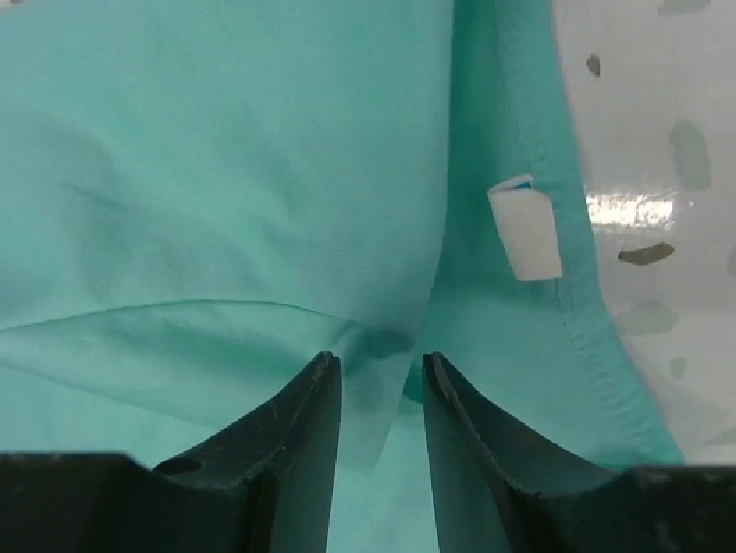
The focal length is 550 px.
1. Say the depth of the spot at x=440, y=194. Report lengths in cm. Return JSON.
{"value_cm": 15.4}
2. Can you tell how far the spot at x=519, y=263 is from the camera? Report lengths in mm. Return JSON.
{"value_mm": 160}
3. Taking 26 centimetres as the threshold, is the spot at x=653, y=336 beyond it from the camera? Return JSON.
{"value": false}
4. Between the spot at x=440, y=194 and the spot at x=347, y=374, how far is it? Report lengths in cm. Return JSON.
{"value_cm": 6.7}
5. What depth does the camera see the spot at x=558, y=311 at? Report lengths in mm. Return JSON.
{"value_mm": 164}
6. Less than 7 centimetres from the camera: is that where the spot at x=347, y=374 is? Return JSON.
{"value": false}
